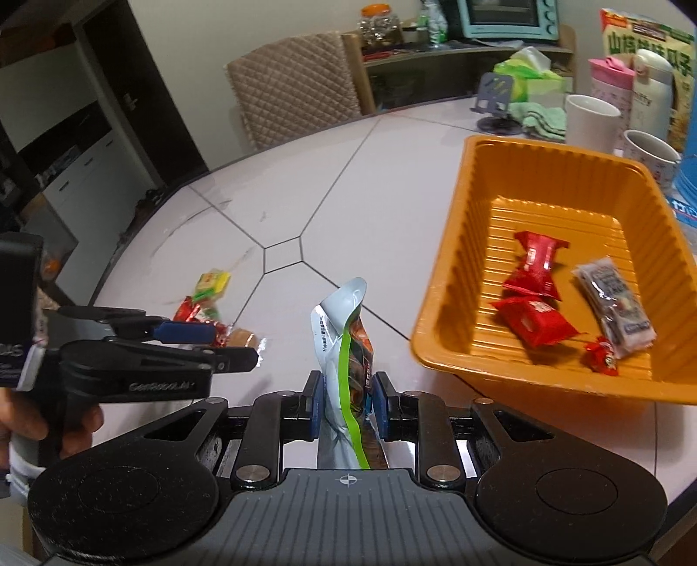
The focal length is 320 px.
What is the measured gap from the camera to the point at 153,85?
2.036 m

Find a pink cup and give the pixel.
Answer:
(610, 81)

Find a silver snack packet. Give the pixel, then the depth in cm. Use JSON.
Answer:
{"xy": [346, 348], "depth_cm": 12.4}

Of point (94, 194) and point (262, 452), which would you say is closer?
point (262, 452)

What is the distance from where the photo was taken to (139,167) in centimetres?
249.4

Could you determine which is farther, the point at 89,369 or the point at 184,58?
the point at 184,58

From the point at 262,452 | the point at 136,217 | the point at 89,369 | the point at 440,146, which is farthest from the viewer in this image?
the point at 136,217

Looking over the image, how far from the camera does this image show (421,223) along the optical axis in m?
0.338

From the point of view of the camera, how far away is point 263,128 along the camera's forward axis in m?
1.073

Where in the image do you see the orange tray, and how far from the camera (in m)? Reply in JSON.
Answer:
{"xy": [440, 279], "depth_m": 0.197}

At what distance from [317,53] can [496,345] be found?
1.155 metres

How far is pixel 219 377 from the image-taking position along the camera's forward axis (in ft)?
0.907

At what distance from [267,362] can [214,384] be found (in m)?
0.056

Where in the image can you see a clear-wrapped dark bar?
(614, 305)

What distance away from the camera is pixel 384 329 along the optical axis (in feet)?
0.875

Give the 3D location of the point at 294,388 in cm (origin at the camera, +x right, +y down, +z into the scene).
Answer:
(-4.3, 7.0, 25.2)

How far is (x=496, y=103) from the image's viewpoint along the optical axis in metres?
0.408

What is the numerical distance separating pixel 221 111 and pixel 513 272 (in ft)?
4.721

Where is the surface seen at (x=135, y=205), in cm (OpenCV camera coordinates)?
(-193.6, -87.3, 242.3)

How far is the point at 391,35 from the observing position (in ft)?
2.917

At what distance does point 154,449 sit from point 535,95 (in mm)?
681
